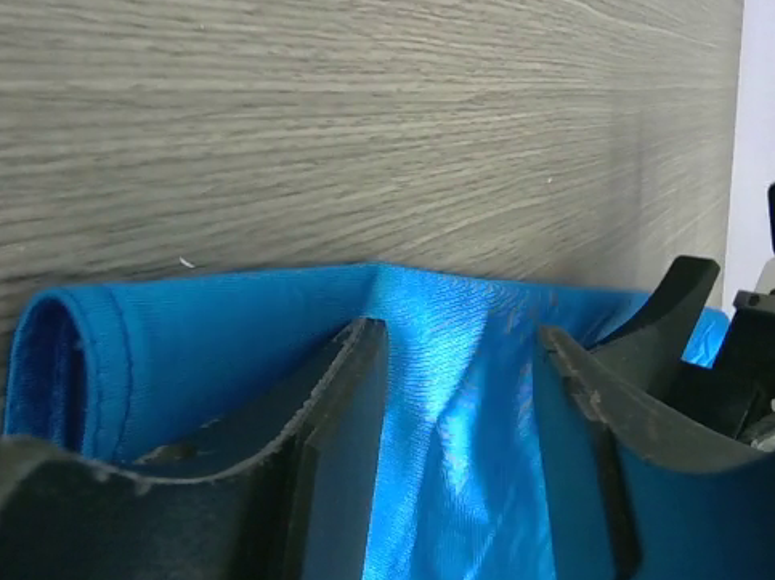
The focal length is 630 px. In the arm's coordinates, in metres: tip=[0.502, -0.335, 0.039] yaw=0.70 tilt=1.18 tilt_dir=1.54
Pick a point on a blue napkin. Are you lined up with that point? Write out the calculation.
Blue napkin: at (121, 367)
Spot straight below the gripper: (395, 326)
Gap right in the picture ~ -0.073 m
Gap up in the picture ~ 0.008 m, after correcting for the viewing angle (in raw pixels, the point is below the landing spot)
Picture right, in the arm's axes = (cos(yaw), sin(yaw)) = (cos(0.70), sin(0.70)) = (0.765, 0.644)
Picture up, in the arm's axes = (-sin(yaw), cos(yaw)) = (-0.644, 0.765)
Move = gap right * picture right + gap up * picture up = -0.073 * (0.765, 0.644) + 0.008 * (-0.644, 0.765) = (-0.061, -0.041) m
New position = tip + move = (0.502, -0.335) + (-0.061, -0.041) = (0.441, -0.376) m
Distance to move = sqrt((-0.061)**2 + (-0.041)**2) = 0.073 m
Lined up (within 0.02 m)? 0.073 >= 0.02, so no
